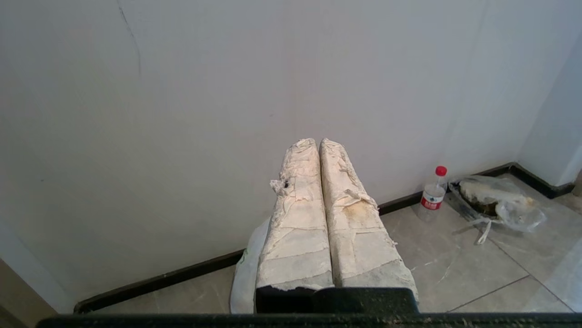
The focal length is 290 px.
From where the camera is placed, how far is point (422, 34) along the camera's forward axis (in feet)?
2.383

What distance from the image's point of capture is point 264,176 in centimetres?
79.9

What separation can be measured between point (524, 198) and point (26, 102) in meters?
1.309

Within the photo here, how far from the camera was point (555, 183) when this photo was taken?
1.088 m

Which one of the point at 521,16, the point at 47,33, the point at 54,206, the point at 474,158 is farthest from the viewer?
the point at 474,158

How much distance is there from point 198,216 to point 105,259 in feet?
0.871

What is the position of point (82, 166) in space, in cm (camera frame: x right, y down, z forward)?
(-44.3, -0.1, 61.4)

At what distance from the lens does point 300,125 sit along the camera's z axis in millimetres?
751

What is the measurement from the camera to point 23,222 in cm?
63.8

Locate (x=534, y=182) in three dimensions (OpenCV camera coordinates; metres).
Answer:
(0.958, 0.060, 1.142)

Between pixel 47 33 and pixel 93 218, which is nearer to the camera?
pixel 47 33

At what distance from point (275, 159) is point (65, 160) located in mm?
459

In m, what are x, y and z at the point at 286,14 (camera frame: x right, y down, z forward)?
(-0.012, -0.309, 0.590)

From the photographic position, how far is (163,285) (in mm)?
878

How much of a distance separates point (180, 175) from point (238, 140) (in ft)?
0.530

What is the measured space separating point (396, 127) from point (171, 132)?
62.2cm

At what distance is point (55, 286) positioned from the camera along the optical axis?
2.441 ft

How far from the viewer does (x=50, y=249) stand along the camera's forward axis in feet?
2.282

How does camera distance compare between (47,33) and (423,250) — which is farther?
(423,250)

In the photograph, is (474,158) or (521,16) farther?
(474,158)

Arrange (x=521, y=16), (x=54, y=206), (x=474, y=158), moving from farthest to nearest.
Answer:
(x=474, y=158) > (x=521, y=16) > (x=54, y=206)

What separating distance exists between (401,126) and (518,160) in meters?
0.693

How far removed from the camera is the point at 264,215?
880 millimetres
